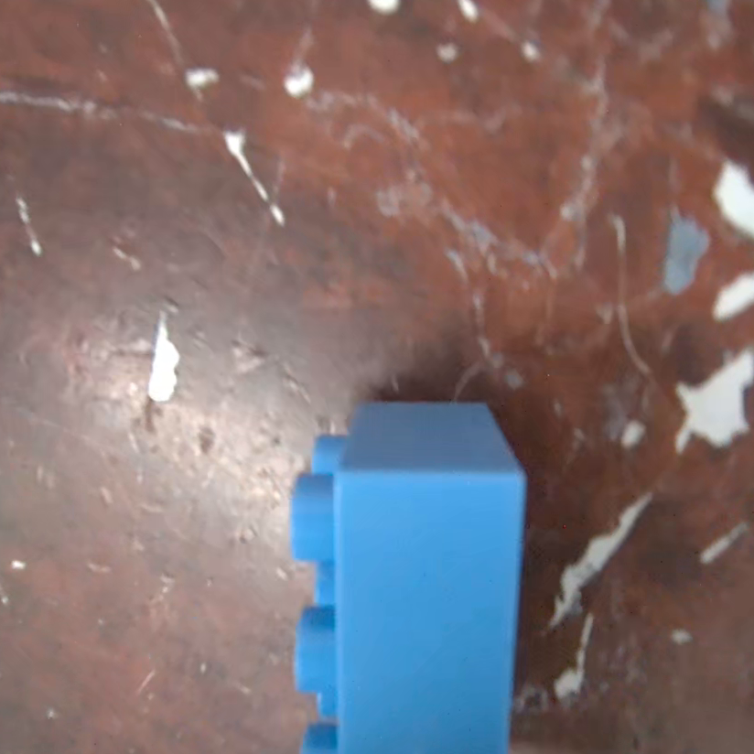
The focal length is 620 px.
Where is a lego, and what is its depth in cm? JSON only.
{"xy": [409, 492], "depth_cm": 6.1}
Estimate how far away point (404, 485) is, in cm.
6.1
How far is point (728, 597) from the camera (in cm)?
9.3
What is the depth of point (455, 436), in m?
0.072
